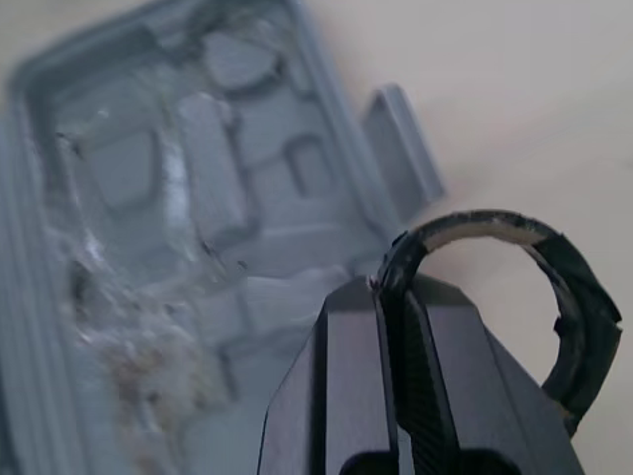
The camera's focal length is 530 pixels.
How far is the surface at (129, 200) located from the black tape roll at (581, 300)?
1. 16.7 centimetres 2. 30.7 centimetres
1. 16.7 centimetres
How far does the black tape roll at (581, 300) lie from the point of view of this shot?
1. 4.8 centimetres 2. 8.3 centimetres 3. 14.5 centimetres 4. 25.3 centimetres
2. 8.3 centimetres
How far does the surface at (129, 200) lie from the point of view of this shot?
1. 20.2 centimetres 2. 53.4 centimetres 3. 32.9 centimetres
1. 20.2 centimetres
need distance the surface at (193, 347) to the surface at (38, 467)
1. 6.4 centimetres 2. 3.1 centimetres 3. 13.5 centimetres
1. 6.4 centimetres
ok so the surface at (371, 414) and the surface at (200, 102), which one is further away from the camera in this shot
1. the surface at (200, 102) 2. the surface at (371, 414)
1. the surface at (200, 102)
